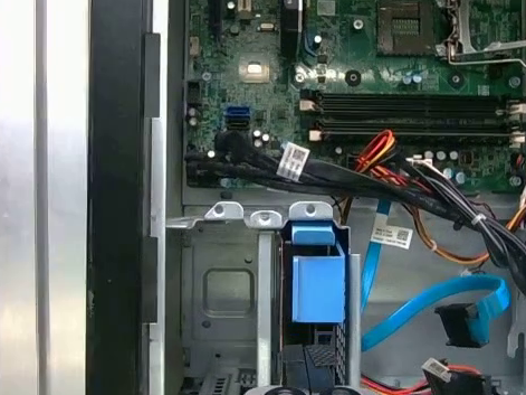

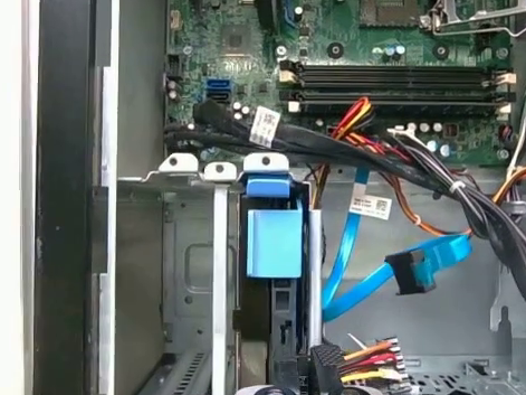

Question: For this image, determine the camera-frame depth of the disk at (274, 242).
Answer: approximately 6.8 in

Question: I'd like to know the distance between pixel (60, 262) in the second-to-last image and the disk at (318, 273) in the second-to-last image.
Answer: approximately 9.4 in

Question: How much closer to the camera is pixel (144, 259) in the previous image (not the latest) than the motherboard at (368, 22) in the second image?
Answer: 5.7 in

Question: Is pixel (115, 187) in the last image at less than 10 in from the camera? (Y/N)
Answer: Y

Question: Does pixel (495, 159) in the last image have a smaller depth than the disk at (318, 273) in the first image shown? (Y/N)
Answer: N

